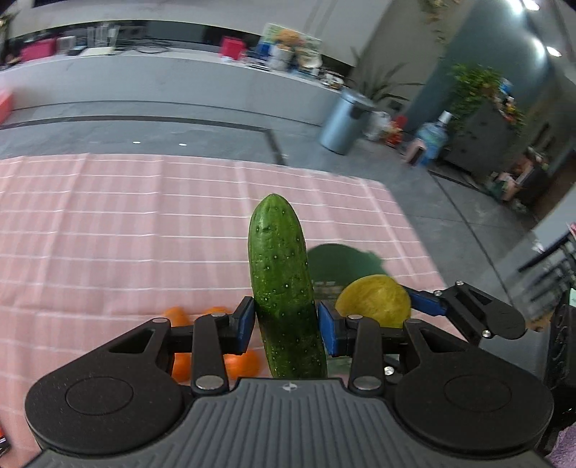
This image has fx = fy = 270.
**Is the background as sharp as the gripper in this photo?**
No, the background looks blurrier than the gripper.

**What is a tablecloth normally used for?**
Covering and protecting a table

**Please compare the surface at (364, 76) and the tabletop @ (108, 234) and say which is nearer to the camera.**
The tabletop @ (108, 234).

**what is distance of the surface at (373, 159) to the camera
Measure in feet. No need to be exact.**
6 feet.

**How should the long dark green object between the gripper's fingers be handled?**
Grip it gently but securely around its middle so it is not crushed or dropped.

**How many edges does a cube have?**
A cube has 12 edges.

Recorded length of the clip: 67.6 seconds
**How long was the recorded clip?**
The recorded clip was 67.6 seconds long.

